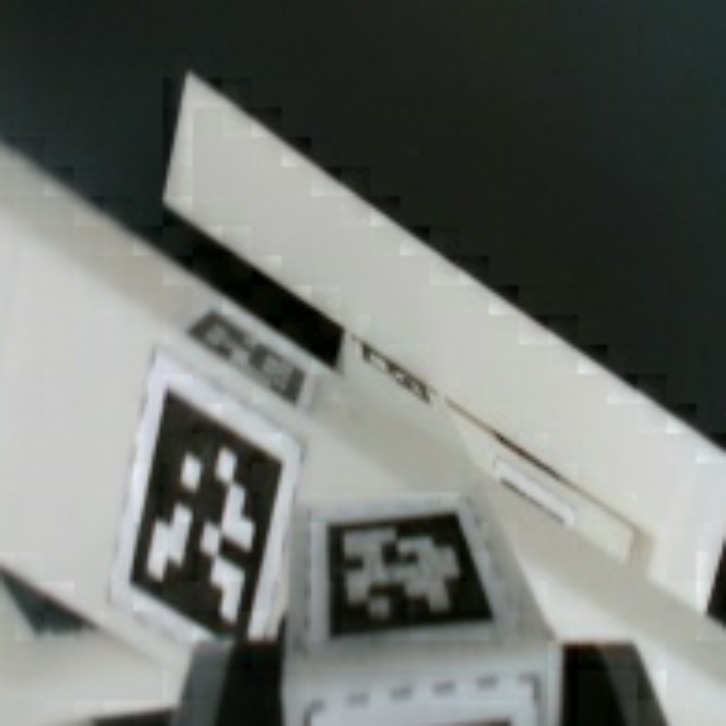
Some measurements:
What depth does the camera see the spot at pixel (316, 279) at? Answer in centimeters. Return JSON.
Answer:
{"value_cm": 16.2}
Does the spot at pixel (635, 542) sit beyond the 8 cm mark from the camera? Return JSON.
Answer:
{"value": true}
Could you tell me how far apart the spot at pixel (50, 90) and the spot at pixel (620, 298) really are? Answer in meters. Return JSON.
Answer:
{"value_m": 0.187}
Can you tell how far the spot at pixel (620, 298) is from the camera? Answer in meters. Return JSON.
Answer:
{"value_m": 0.193}
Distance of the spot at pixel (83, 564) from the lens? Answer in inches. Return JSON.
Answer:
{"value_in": 3.8}
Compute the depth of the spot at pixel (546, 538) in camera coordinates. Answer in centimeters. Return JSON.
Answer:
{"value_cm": 11.3}
